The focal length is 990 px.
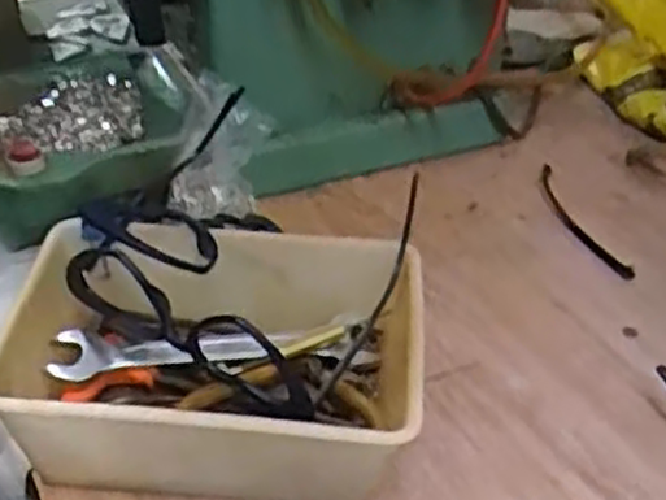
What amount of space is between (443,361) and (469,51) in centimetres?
25.1

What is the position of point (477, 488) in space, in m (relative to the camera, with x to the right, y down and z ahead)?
(0.072, 0.120, 0.492)

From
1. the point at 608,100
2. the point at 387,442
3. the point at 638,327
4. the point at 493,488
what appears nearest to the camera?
the point at 387,442

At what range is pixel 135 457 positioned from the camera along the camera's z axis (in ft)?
1.49

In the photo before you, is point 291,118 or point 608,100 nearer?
point 291,118

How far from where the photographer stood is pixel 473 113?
0.74m

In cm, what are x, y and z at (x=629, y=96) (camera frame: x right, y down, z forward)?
(23.3, -12.0, 80.6)

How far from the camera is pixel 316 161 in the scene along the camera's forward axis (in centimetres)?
71.6

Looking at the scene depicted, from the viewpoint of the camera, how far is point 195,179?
24.04 inches

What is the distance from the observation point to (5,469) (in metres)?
0.51

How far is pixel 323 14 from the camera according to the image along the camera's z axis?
64.3 centimetres

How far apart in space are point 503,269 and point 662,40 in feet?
0.89

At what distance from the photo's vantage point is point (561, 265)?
0.65 metres

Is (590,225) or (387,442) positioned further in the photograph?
(590,225)

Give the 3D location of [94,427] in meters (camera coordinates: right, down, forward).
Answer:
(-0.107, 0.080, 0.434)

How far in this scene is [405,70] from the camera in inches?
27.85

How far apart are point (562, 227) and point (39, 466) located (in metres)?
0.39

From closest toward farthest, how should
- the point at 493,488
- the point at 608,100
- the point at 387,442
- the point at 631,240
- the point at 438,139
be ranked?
the point at 387,442 → the point at 493,488 → the point at 631,240 → the point at 438,139 → the point at 608,100

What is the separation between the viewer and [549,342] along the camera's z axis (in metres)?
0.59

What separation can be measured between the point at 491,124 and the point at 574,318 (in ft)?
0.68

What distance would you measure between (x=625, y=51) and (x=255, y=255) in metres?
0.46

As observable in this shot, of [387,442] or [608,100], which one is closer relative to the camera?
[387,442]
